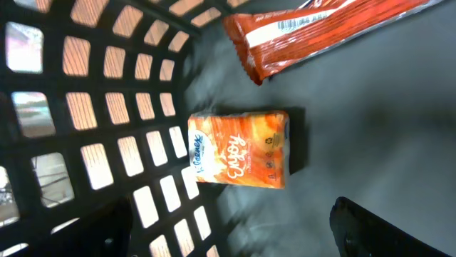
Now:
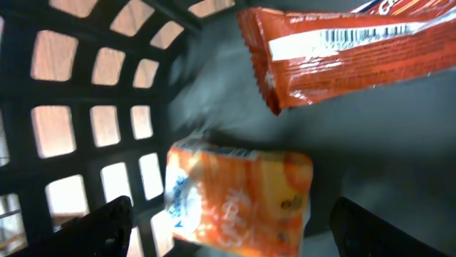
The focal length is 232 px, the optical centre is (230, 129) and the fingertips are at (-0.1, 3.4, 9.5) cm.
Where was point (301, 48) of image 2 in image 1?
[265, 36]
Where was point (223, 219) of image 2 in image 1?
[229, 158]
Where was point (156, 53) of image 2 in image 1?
[172, 55]
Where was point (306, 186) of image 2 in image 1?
[281, 126]
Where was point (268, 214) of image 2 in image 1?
[258, 149]
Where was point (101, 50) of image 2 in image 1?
[138, 55]
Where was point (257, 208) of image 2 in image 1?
[250, 146]
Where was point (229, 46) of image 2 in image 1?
[222, 43]
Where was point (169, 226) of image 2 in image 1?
[194, 173]
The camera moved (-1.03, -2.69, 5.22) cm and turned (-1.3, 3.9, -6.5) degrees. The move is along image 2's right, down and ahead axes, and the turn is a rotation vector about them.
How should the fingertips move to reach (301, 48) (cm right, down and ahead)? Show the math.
Same point in image 1: (265, 36)
Lens distortion: small
Corrected for the turn = (265, 36) rotated by (1.3, -3.9, 6.5) degrees = (260, 34)
Parallax in x = 260 - 301 = -41 px
Pixels from centre = 260 - 230 = 30 px
Depth = (focal length × move right - pixels from centre × move ahead) / parallax = (232 × (-1.03) - 30 × 5.22) / (-41) = (-238.96 - 156.6) / (-41) = -395.56 / (-41) = 9.6 cm
Right of the camera = (x - centre x) × depth / focal length = (301 - 230) × 9.6 / 232 = 2.9 cm
Down from the camera = (y - centre y) × depth / focal length = (48 - 129) × 9.6 / 232 = -3.4 cm
Offset = (right, down, depth) - fingertips = (2.9, -3.4, 9.6) - (-0.1, 3.4, 9.5) = (3.0, -6.8, 0.1) cm
Would closing now pinch that exact spot? no
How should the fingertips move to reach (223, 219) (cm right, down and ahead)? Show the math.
Same point in image 1: (229, 158)
Lens distortion: small
Corrected for the turn = (229, 158) rotated by (1.3, -3.9, 6.5) degrees = (210, 152)
Parallax in y = 152 - 219 = -67 px
Pixels from centre = 152 - 129 = 23 px
Depth = (focal length × move down - pixels from centre × move ahead) / parallax = (232 × (-2.69) - 23 × 5.22) / (-67) = (-624.08 - 120.06) / (-67) = -744.14 / (-67) = 11.1 cm
Right of the camera = (x - centre x) × depth / focal length = (223 - 230) × 11.1 / 232 = -0.3 cm
Down from the camera = (y - centre y) × depth / focal length = (219 - 129) × 11.1 / 232 = 4.3 cm
Offset = (right, down, depth) - fingertips = (-0.3, 4.3, 11.1) - (-0.1, 3.4, 9.5) = (-0.2, 0.9, 1.6) cm
Would closing now pinch that exact spot? maybe
